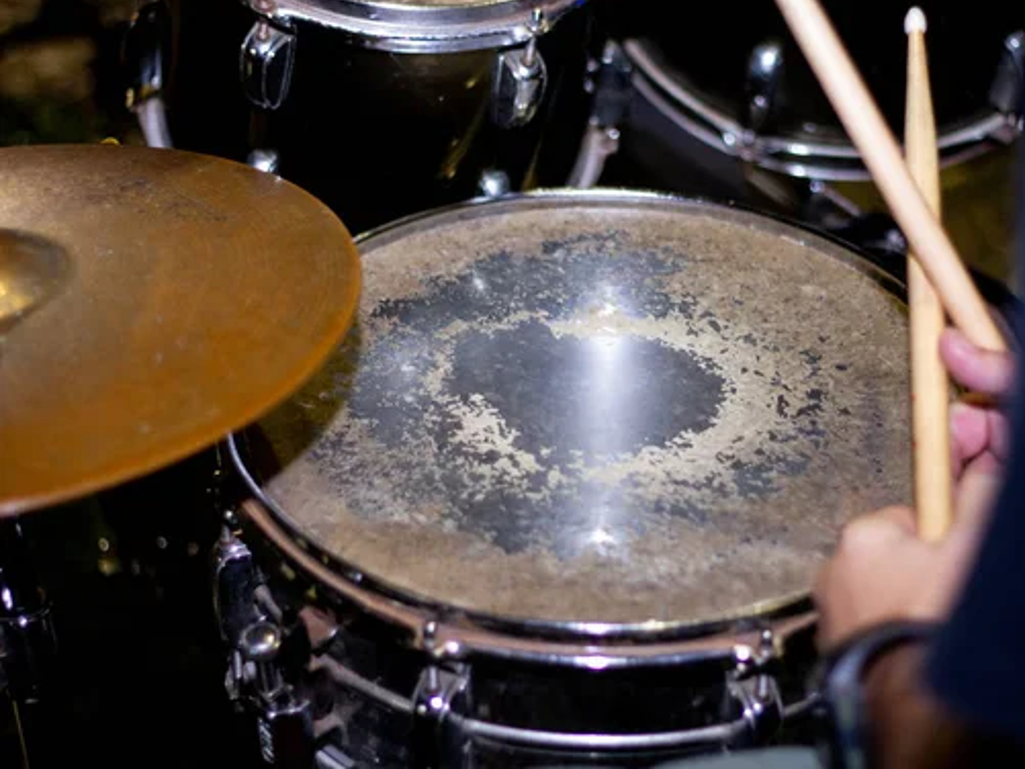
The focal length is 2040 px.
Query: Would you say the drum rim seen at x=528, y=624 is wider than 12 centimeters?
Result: yes
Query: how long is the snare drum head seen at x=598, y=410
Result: Looks like 37.0 centimeters.
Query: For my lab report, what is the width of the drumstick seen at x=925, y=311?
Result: My estimate is 1.6 centimeters.
